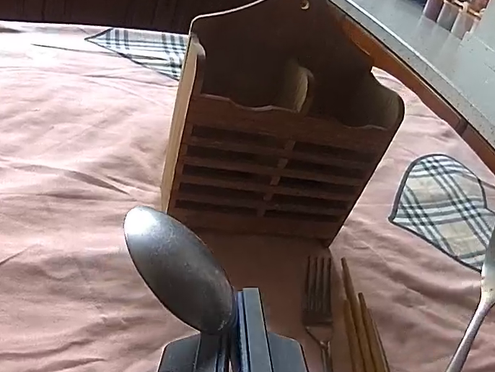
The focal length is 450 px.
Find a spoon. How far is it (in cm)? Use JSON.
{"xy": [174, 263], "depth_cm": 9.8}
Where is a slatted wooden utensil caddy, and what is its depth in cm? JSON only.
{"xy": [286, 123], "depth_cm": 28.0}
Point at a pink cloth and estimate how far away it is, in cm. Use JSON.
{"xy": [37, 315], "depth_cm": 24.2}
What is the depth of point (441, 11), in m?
1.10
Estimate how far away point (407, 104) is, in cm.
64.9
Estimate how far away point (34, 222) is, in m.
0.29
